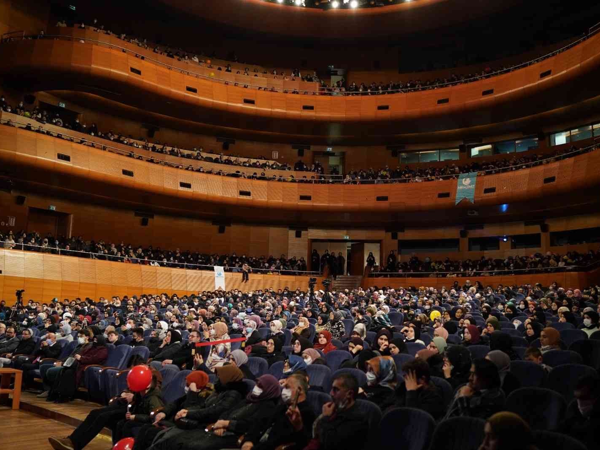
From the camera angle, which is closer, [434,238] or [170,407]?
[170,407]

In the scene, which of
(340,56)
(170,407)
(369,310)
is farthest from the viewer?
(340,56)

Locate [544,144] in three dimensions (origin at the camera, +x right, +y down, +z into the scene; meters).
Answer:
(9.74, -3.20, 21.01)

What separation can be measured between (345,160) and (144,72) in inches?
399

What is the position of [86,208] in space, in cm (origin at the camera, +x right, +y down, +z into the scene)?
(-836, -66, 2064)

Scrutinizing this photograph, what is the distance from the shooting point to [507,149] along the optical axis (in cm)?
2222

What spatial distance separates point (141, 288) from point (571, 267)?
45.6 feet

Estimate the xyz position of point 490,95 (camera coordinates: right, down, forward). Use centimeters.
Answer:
(727, -494, 2009)

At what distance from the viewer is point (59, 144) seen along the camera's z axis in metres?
17.6

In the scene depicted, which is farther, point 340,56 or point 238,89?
point 340,56

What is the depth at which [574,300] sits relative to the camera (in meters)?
10.1

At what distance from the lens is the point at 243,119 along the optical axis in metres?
22.8

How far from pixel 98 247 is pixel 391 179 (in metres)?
11.9

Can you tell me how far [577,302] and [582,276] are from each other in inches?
249

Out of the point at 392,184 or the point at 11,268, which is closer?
the point at 11,268

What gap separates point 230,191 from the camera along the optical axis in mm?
21470

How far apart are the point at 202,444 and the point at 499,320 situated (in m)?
6.11

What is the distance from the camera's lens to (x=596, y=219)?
18684 millimetres

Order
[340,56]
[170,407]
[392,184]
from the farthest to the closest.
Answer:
1. [340,56]
2. [392,184]
3. [170,407]

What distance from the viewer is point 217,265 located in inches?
831

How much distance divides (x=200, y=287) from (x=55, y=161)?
6.65 m

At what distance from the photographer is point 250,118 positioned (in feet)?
74.0

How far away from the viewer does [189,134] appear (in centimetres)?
2383
